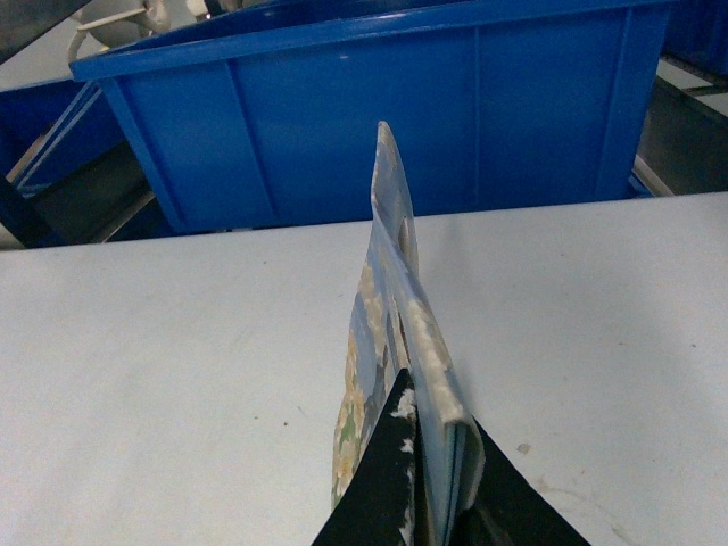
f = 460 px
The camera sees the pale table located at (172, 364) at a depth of 29.5 centimetres.
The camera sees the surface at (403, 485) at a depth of 6.6 centimetres.
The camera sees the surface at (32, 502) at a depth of 23.8 centimetres.
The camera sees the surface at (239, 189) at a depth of 43.3 centimetres.
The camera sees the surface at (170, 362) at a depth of 29.7 centimetres.
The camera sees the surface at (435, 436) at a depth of 7.7 centimetres.
